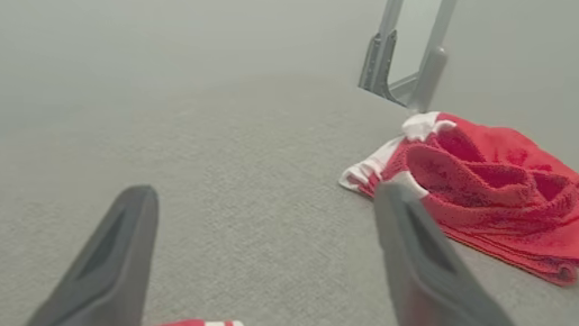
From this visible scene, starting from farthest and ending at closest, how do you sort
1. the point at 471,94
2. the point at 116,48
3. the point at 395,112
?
the point at 471,94
the point at 116,48
the point at 395,112

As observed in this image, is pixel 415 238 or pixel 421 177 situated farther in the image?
pixel 421 177

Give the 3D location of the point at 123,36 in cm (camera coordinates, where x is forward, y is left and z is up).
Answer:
(74.6, 22.7, 17.2)

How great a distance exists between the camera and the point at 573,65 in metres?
1.025

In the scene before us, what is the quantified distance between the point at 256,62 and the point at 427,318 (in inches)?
36.90

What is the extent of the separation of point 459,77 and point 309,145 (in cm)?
83.1

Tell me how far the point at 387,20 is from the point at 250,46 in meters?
0.440

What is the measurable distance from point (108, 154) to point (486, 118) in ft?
3.122

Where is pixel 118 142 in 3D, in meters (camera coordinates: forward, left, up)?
(0.394, 0.123, 0.015)

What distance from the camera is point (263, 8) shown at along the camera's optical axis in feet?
3.079

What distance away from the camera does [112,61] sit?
75.4cm

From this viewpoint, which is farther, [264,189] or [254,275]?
[264,189]

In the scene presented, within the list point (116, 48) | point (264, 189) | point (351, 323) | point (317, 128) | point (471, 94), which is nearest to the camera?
point (351, 323)

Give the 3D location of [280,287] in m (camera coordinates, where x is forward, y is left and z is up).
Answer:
(0.284, 0.005, -0.064)

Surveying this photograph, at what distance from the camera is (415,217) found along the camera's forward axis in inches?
3.74

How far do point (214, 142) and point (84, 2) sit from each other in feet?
1.242

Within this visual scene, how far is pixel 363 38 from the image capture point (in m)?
1.238

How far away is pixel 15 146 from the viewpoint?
368mm

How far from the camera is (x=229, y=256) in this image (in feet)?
0.974

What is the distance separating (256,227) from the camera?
32.5 centimetres

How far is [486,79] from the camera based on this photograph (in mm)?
1141

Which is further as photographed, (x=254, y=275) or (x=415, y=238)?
(x=254, y=275)

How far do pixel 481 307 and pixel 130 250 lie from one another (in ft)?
0.172
